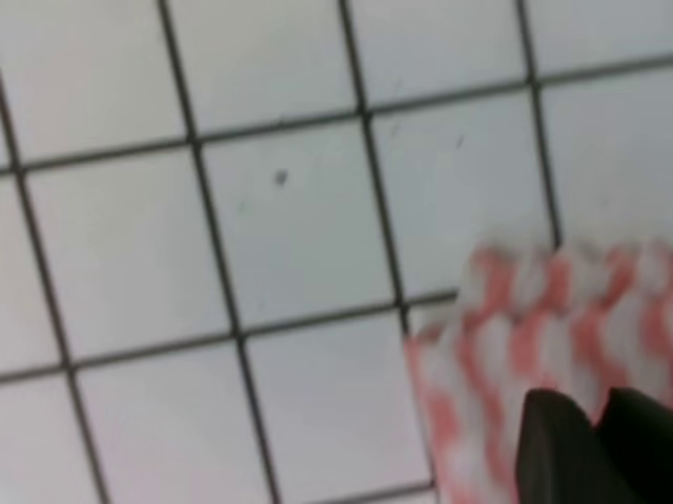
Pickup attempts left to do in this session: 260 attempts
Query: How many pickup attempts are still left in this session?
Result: There are 260 attempts left in this session.
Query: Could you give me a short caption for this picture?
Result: A gripper reaches toward a striped cloth lying on a white tiled surface.
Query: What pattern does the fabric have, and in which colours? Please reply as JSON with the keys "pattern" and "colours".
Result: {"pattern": "stripes", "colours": ["pinkish red", "white"]}
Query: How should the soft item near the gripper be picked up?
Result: Pinch a raised fold of the cloth gently between the fingers and lift it slowly so it doesn't slip out.
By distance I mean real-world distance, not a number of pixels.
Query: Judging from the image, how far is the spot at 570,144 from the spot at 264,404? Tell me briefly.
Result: Close to 10.4 cm.
